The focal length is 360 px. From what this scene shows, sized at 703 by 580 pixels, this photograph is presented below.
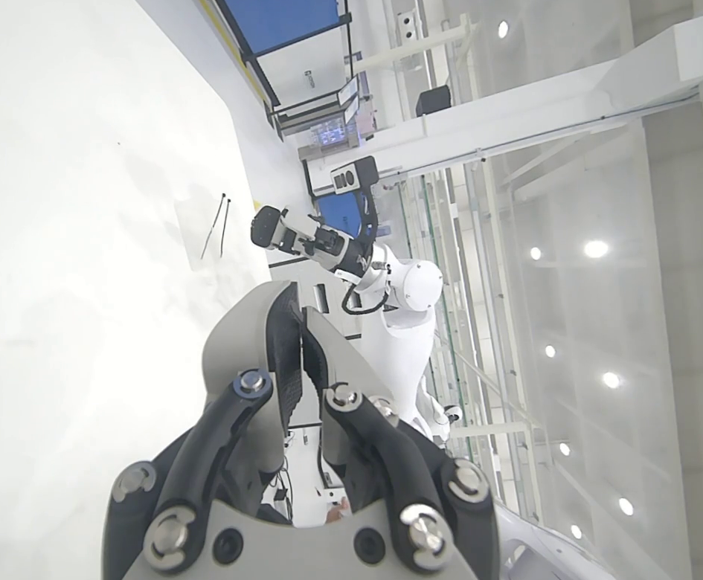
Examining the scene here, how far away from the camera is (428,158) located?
11.941 ft

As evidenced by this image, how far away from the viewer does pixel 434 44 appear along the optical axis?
3892mm

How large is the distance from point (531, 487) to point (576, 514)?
1.774 ft

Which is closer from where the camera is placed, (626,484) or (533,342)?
(626,484)

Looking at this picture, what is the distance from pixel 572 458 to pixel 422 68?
4.749 m

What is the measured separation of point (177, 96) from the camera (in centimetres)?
47.8

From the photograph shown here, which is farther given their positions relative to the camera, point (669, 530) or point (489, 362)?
point (489, 362)

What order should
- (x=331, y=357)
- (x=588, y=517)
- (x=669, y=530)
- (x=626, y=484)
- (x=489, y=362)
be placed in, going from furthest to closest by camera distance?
1. (x=489, y=362)
2. (x=588, y=517)
3. (x=626, y=484)
4. (x=669, y=530)
5. (x=331, y=357)

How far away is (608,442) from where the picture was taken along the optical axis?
142.55 inches

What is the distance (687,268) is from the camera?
2.843m

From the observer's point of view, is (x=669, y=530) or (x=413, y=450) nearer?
(x=413, y=450)

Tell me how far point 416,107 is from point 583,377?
3.342m

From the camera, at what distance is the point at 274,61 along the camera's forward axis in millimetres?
3008

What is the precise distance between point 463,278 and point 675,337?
2.174 m

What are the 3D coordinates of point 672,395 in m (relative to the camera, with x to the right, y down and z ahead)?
(2.551, 0.853, 3.022)

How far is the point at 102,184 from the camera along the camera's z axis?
28.8 centimetres

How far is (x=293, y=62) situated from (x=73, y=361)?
3573 millimetres

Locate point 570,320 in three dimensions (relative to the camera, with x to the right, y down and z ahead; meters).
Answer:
(2.234, 0.331, 3.856)

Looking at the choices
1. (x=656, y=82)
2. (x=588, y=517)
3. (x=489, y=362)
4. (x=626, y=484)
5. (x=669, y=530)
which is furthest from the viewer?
(x=489, y=362)

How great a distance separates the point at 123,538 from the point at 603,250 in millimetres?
4094

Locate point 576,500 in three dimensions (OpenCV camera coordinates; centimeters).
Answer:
(252.5, 240.9, 407.9)

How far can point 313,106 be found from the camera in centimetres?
355.5

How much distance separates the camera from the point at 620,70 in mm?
2753
